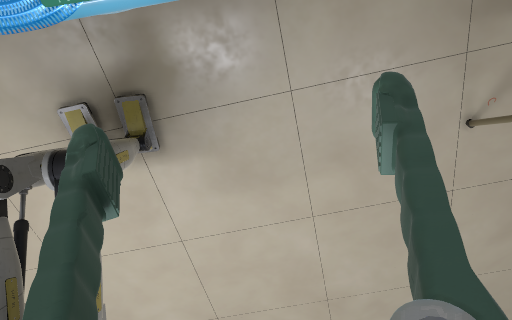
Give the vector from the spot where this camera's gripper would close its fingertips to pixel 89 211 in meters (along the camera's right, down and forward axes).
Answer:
(-0.053, 0.035, -0.045)

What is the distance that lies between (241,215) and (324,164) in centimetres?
42.3

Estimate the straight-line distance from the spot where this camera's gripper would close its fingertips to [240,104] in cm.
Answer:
111.8

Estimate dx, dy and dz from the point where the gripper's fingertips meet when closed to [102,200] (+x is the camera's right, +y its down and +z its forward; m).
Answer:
(-0.055, 0.033, -0.029)

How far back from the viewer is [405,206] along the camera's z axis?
0.106 metres

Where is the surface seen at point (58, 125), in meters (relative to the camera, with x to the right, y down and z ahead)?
(-0.712, -0.124, 1.296)

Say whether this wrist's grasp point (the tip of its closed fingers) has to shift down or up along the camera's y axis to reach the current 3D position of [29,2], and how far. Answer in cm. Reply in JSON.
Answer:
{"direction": "up", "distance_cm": 15.7}

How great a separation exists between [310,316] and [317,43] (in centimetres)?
147.7

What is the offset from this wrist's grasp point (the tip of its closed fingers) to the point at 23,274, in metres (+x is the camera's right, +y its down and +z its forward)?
(-0.554, 0.292, 0.692)

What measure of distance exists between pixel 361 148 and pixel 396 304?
3.441ft

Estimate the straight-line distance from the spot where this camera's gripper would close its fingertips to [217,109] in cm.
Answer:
112.9

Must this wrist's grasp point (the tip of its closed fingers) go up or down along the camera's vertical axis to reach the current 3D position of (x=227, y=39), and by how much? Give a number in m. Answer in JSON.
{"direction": "up", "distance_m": 0.371}

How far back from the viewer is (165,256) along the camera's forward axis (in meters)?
1.678

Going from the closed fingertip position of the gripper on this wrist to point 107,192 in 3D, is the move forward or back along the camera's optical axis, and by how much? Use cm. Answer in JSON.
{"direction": "back", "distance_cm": 2.9}

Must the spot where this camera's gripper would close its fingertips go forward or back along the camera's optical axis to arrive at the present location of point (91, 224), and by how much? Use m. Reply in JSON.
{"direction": "back", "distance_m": 0.047}

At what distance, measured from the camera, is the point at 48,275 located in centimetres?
9.9

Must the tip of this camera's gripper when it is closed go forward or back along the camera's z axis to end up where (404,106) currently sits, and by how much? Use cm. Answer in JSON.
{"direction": "back", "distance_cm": 3.1}

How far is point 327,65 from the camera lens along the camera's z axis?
1213mm

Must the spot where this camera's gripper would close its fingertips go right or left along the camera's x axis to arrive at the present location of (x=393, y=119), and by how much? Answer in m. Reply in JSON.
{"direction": "right", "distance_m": 0.059}

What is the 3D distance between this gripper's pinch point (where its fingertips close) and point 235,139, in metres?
1.182
